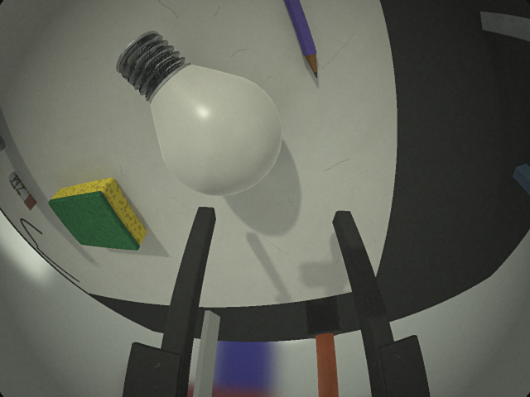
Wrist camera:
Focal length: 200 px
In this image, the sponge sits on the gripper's left.
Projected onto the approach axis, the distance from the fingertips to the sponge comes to 16 millimeters.
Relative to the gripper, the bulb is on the left.
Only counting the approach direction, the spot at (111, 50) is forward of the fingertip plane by 38 millimeters.
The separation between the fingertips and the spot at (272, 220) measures 56 millimeters.
